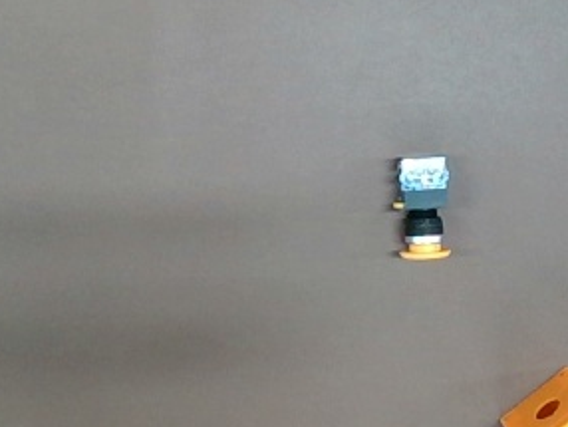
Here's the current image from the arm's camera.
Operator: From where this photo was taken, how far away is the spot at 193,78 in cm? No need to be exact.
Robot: 59
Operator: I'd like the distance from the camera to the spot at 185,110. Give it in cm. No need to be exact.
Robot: 59
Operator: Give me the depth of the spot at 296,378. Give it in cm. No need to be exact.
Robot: 61
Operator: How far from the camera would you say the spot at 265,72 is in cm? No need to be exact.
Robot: 58
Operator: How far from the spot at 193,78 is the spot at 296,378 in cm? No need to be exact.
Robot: 25
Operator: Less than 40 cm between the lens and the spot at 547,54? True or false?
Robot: False
